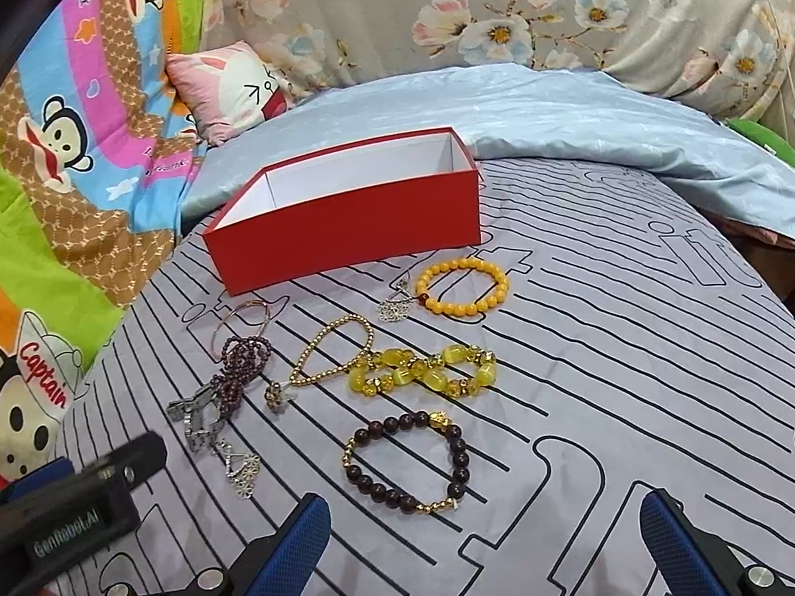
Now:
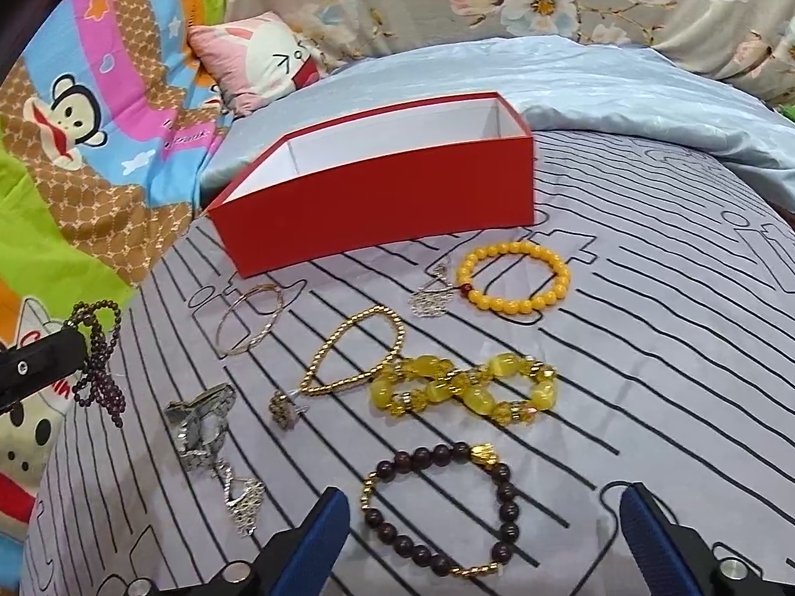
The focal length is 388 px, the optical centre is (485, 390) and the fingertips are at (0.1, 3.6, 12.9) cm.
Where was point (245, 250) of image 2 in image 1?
[233, 272]
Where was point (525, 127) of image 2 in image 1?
[472, 161]
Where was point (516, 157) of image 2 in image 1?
[464, 188]
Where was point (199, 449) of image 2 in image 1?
[200, 432]
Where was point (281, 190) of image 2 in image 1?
[262, 220]
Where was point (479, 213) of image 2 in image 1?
[433, 237]
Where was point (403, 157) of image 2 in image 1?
[368, 190]
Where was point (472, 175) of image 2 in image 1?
[427, 205]
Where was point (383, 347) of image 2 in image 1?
[356, 346]
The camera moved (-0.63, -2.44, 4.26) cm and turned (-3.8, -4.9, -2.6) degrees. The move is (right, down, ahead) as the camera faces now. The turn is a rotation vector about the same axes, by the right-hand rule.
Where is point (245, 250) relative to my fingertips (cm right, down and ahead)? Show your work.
Match in image 1: (233, 272)
Lens distortion: too large to triangulate
Depth ≈ 22.6 cm
Right of the camera ≈ -17.3 cm
Down from the camera ≈ -10.1 cm
Offset = (right, down, depth) − fingertips = (-17.3, -10.1, 22.6) − (0.1, 3.6, 12.9) = (-17.4, -13.7, 9.7) cm
Between the fingers? no
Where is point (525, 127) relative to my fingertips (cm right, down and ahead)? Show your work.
Match in image 1: (472, 161)
Lens distortion: too large to triangulate
Depth ≈ 21.6 cm
Right of the camera ≈ 2.7 cm
Down from the camera ≈ -17.7 cm
Offset = (right, down, depth) − fingertips = (2.7, -17.7, 21.6) − (0.1, 3.6, 12.9) = (2.6, -21.3, 8.7) cm
Between the fingers? no
